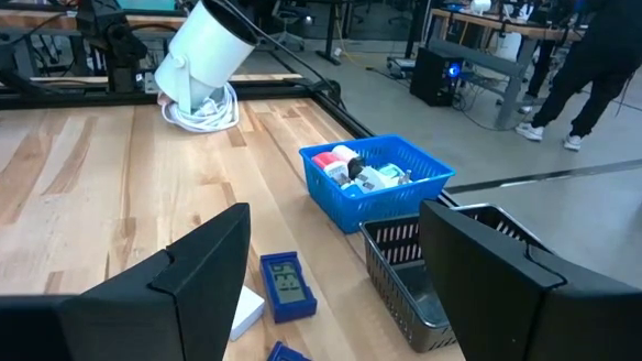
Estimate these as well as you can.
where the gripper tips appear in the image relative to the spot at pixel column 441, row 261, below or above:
above
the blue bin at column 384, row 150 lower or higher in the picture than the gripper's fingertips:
higher
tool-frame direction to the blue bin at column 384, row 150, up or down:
down
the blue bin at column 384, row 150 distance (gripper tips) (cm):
39
